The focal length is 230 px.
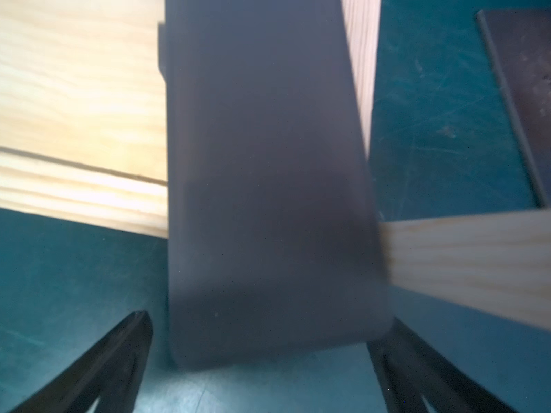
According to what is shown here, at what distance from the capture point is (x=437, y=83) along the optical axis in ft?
0.55

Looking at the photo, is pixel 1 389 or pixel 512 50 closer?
pixel 1 389

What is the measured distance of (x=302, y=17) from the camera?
0.338 ft

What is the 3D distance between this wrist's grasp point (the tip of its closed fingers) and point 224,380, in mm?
36

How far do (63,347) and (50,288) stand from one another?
25 mm

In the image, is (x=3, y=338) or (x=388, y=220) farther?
(x=388, y=220)

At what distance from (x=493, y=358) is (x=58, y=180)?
0.24 m

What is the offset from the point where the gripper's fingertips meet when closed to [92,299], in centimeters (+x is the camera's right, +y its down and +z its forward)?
(-7.6, -0.7, 0.3)

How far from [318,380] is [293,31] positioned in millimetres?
155

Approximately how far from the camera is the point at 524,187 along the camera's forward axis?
0.562 ft

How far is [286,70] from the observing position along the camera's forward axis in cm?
9.8

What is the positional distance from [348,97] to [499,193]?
0.442ft

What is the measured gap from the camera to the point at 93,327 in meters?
0.10

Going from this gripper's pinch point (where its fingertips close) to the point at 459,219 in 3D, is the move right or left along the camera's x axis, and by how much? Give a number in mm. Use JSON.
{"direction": "right", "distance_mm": 55}

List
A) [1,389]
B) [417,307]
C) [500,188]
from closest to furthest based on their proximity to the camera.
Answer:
[1,389]
[417,307]
[500,188]

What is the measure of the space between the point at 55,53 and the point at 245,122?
10.0 cm

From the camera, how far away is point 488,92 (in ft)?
0.58

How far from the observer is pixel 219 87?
0.09 m

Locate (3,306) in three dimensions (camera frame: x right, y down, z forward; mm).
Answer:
(-119, 41, 92)

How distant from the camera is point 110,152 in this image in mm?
100

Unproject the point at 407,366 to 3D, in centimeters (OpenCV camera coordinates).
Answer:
(4.1, 4.7, 7.9)

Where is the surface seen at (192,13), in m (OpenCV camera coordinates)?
(-0.035, -0.076, 0.092)

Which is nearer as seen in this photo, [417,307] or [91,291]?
[91,291]

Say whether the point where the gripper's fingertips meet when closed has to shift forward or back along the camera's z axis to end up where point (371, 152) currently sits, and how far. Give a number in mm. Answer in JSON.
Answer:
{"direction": "forward", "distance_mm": 50}

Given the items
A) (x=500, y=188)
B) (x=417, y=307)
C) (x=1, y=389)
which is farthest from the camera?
(x=500, y=188)

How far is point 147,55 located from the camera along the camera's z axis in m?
0.11

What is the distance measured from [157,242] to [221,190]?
0.171 feet
